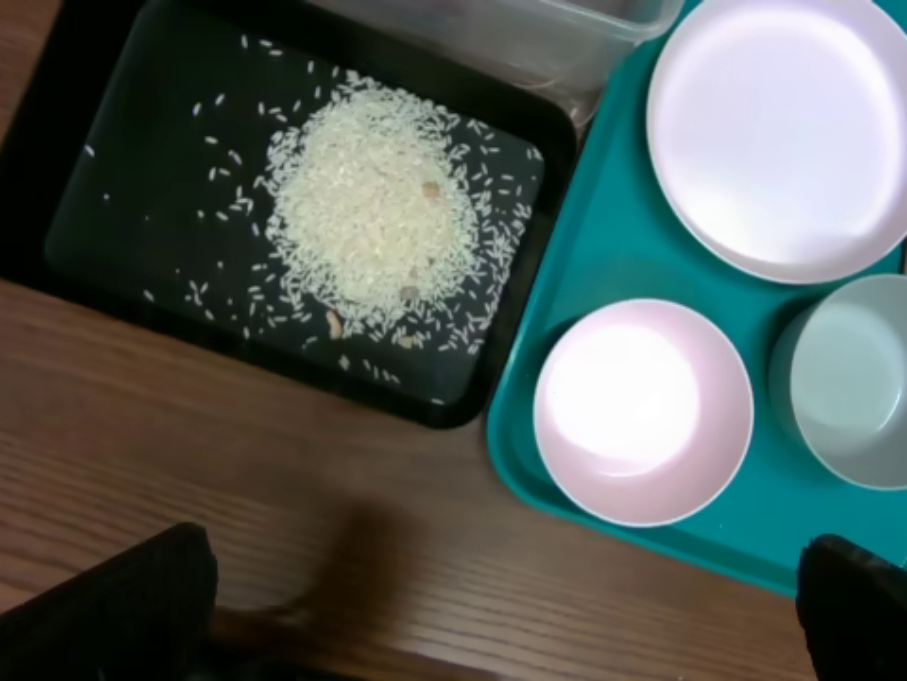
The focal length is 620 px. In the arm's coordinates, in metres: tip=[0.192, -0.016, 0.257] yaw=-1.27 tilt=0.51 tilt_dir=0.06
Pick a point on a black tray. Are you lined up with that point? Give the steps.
Black tray: pixel (48, 209)
Spot straight below the gripper: (447, 416)
Error right in the image ≈ -0.216 m
Error up in the image ≈ 0.112 m
Image right, in the arm's axes = (cos(yaw), sin(yaw)) = (cos(-1.27), sin(-1.27)) = (0.296, -0.955)
Image up, in the arm's axes = (-sin(yaw), cos(yaw)) = (0.955, 0.296)
Move = error right × image right + error up × image up = -0.216 × (0.296, -0.955) + 0.112 × (0.955, 0.296) = (0.043, 0.239) m
New position = tip + move = (0.192, -0.016) + (0.043, 0.239) = (0.235, 0.223) m
Length of the move = √(0.043² + 0.239²) = 0.243 m
Lined up (within 0.02 m)? 0.243 ≥ 0.02, so no
